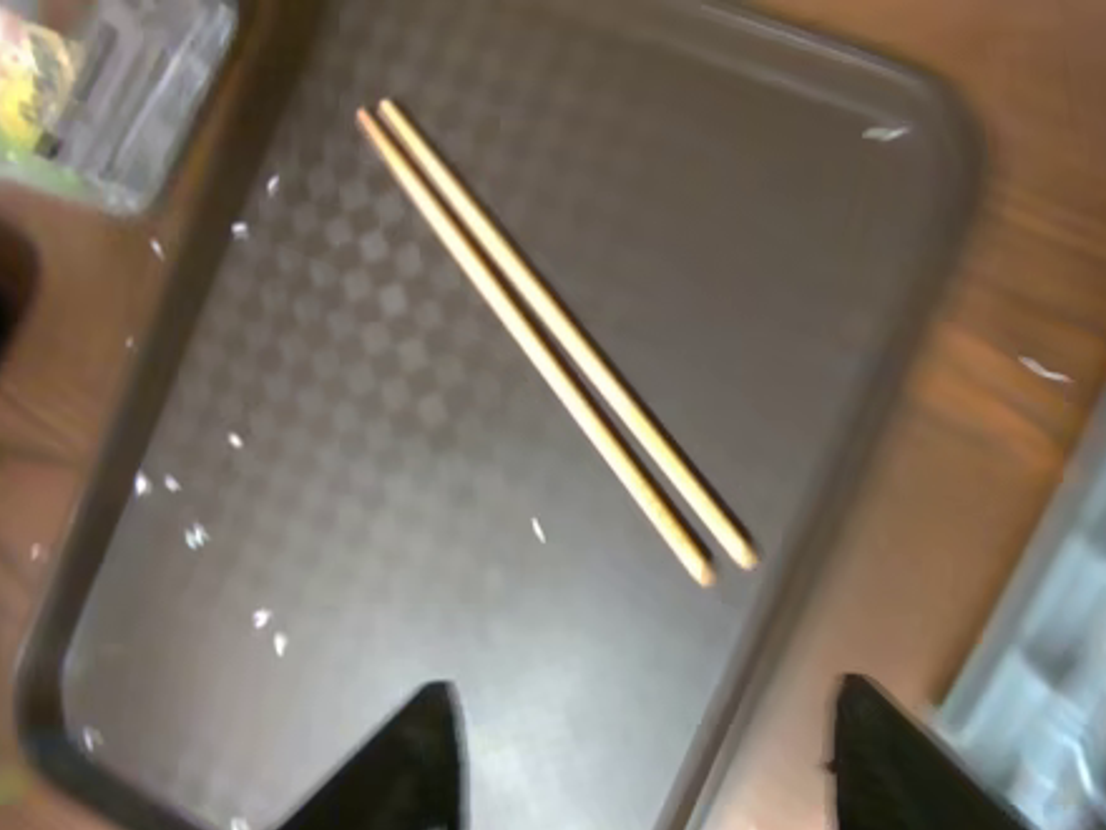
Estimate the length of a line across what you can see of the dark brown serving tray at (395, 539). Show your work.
Real size ≈ 29.9 cm
Edge pixels: (171, 301), (807, 578)
Apparent size = sqrt((807 - 171)^2 + (578 - 301)^2) = 694 px
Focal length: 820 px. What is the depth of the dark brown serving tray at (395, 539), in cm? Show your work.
Depth = focal length * real size / apparent size = 820 * 29.9 / 694 = 35.3 cm
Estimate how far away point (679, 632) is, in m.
0.316
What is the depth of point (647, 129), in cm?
32.4
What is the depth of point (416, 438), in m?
0.338
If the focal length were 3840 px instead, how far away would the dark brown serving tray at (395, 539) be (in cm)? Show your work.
Depth = focal length * real size / apparent size = 3840 * 29.9 / 694 = 165.4 cm
